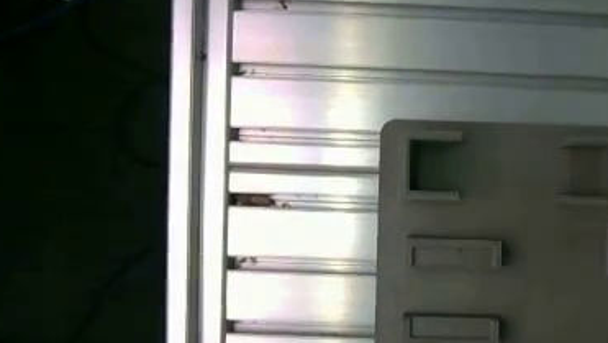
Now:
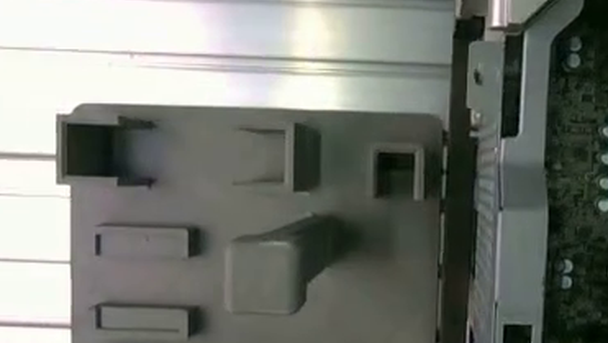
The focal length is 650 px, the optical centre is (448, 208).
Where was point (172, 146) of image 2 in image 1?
[484, 161]
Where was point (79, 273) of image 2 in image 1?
[386, 283]
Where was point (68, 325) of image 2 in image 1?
[368, 334]
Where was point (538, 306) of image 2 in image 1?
out of view
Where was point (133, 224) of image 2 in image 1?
[439, 236]
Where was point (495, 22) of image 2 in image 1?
out of view
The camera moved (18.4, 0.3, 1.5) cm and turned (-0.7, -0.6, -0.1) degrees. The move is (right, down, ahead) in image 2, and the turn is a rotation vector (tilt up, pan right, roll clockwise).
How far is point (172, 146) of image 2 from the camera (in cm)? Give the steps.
Match in image 1: (484, 161)
Lens distortion: small
Without the rotation = (484, 161) rotated by (0.7, 0.6, 0.1) degrees = (491, 153)
Disparity in x = 491 - 172 = 319 px
Pixels from centre = 491 - 448 = 43 px
Depth = (focal length · move right - pixels from centre · move ahead) / disparity = (650 · 18.4 - 43 · 1.5) / 319 = (11960 - 64.5) / 319 = 11895.5 / 319 = 37.3 cm
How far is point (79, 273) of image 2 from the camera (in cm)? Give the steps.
Match in image 1: (386, 283)
Lens distortion: small
Without the rotation = (386, 283) rotated by (0.7, 0.6, 0.1) degrees = (393, 275)
Disparity in x = 393 - 79 = 314 px
Pixels from centre = 393 - 448 = -55 px
Depth = (focal length · move right - pixels from centre · move ahead) / disparity = (650 · 18.4 - (-55) · 1.5) / 314 = (11960 - (-82.5)) / 314 = 12042.5 / 314 = 38.4 cm
